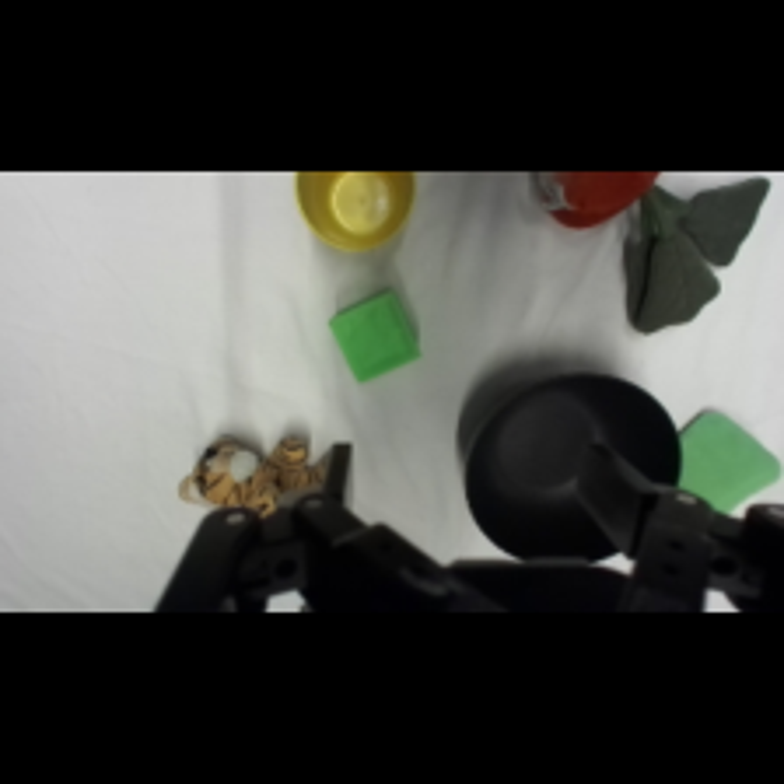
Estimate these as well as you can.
The green cube at (x=372, y=337) is approximately 57 mm in width.
The black bowl and the yellow cup differ in depth, and the closer of them is the yellow cup.
